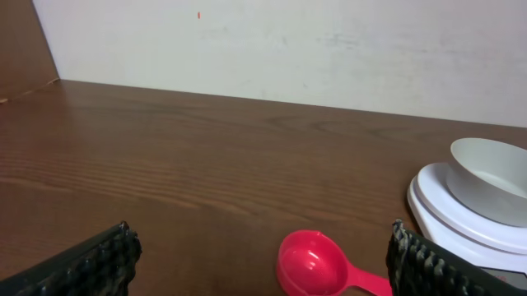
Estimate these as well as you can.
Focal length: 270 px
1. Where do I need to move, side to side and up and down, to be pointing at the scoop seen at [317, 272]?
For a straight-on approach to the scoop seen at [317, 272], shift the end effector 4.9 cm to the right and 14.2 cm down.
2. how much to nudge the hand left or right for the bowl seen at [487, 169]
The left-right offset of the bowl seen at [487, 169] with respect to the end effector is 27.5 cm to the right.
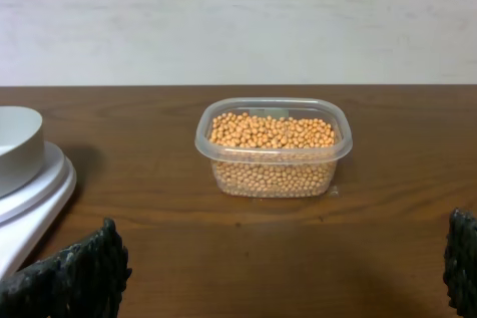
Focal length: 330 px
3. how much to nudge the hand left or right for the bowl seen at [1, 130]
The left-right offset of the bowl seen at [1, 130] with respect to the end effector is 28.0 cm to the left.
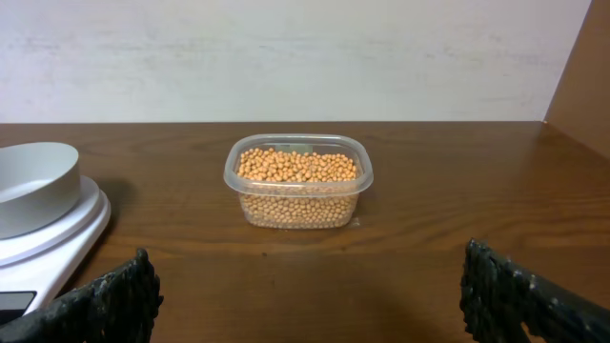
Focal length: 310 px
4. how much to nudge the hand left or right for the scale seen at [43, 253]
The left-right offset of the scale seen at [43, 253] with respect to the end effector is 23.4 cm to the left.
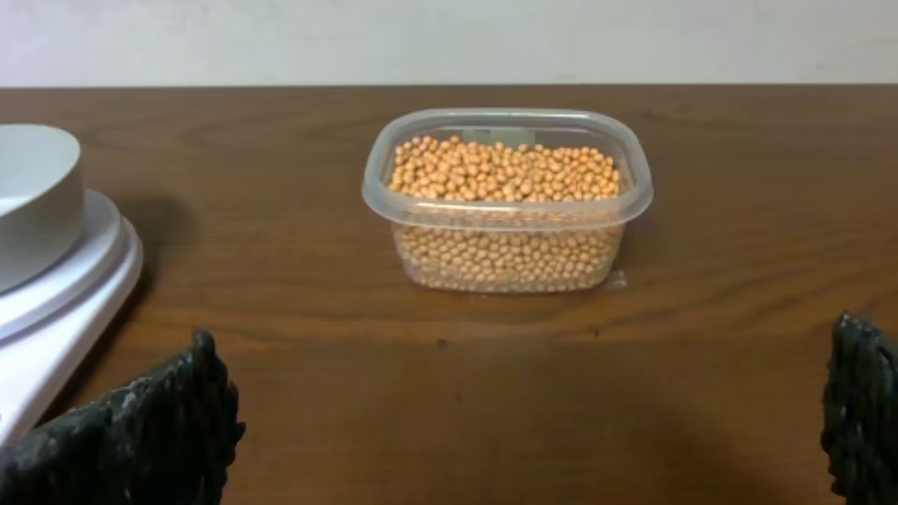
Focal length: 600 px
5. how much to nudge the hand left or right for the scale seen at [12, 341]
The left-right offset of the scale seen at [12, 341] with respect to the end effector is 23.5 cm to the left.
